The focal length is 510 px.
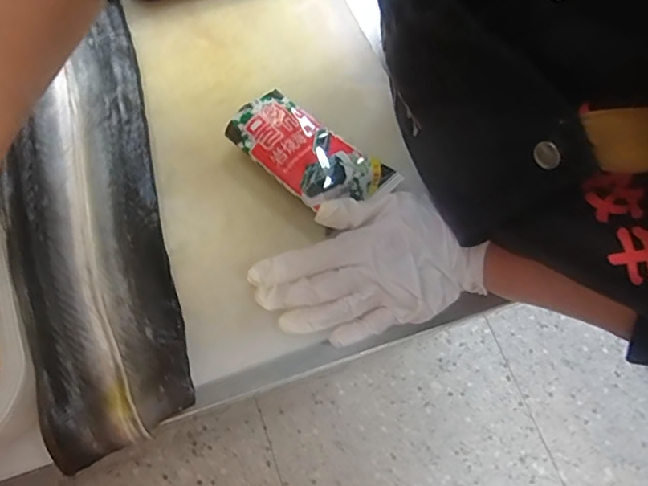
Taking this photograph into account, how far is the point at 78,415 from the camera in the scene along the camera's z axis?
1.062 feet

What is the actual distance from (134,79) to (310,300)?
0.811ft

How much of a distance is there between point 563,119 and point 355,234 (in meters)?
0.176

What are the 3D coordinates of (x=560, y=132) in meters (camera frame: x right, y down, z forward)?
(0.100, -0.047, 0.234)

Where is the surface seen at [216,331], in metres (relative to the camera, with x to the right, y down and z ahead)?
(-0.080, 0.065, 0.372)

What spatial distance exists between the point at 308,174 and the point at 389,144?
0.080 m

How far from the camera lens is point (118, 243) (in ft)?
1.226

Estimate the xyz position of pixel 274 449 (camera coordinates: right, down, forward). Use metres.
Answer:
(-0.112, 0.456, 1.123)

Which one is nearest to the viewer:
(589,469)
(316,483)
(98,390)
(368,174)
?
(98,390)

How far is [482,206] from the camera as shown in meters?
0.303

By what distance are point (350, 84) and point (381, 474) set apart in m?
0.930

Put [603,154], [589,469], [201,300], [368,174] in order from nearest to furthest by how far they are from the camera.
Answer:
[603,154] → [201,300] → [368,174] → [589,469]

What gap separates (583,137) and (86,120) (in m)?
0.358

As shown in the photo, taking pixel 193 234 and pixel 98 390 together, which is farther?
pixel 193 234

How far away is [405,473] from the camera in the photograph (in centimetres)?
114.7

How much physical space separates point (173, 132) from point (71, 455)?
26.3cm

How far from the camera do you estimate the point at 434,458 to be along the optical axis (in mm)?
1175

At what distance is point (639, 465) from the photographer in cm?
126.8

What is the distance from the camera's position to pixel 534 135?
24.6cm

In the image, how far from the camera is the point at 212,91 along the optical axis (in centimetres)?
45.5

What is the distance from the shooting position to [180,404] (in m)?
0.339

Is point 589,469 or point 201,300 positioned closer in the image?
point 201,300

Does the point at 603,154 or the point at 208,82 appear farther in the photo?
the point at 208,82
